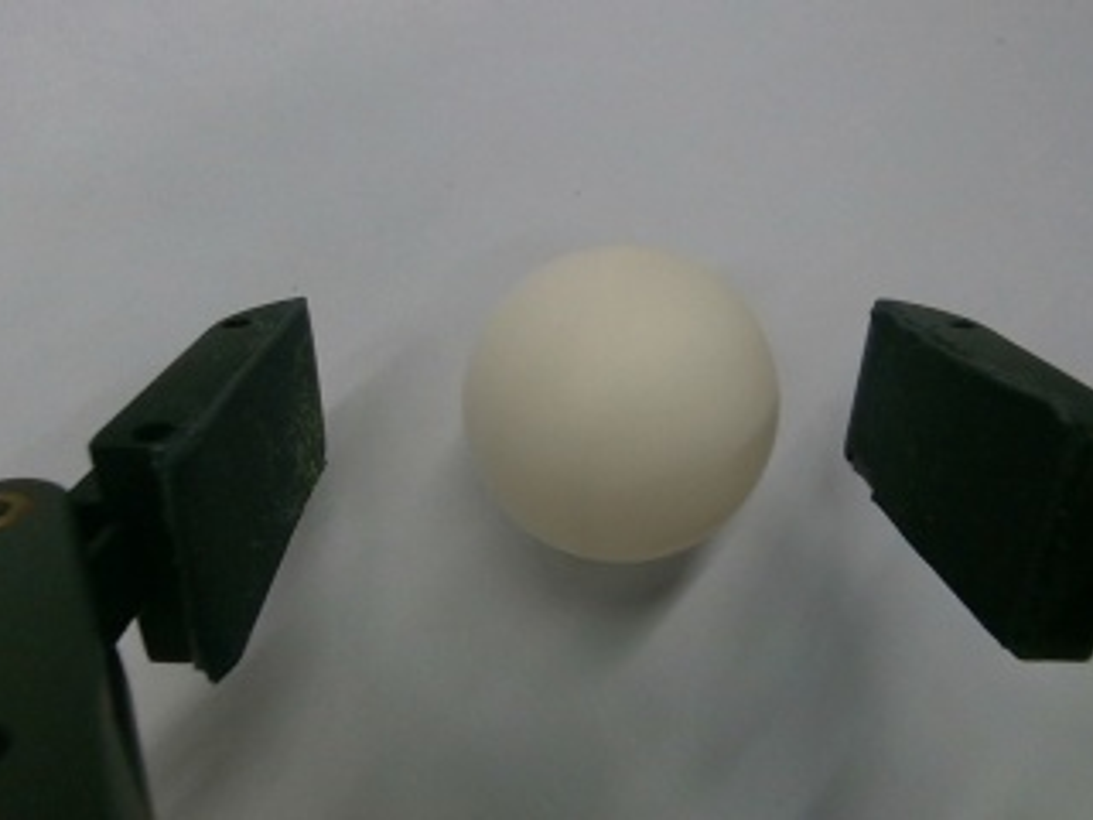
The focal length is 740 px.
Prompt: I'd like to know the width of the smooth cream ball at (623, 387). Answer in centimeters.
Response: About 3.8 cm across.

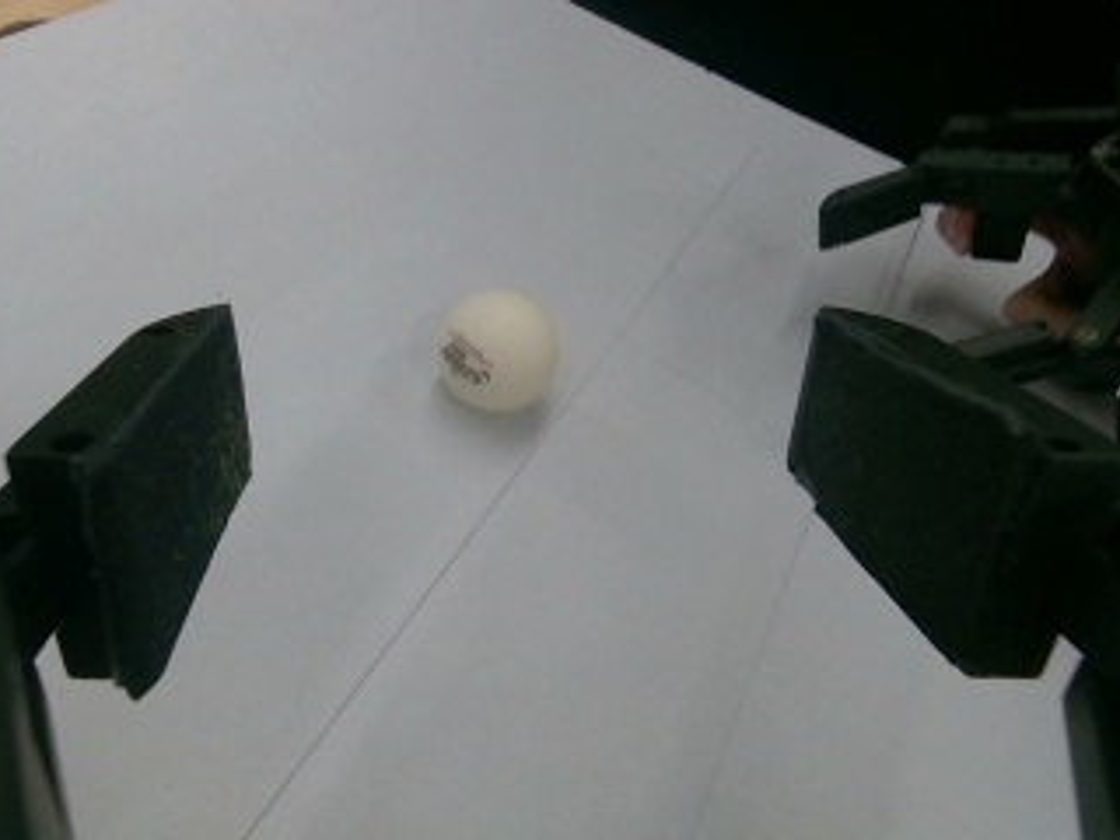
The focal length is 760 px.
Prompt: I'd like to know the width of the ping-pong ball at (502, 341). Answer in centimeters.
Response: About 3.7 cm across.

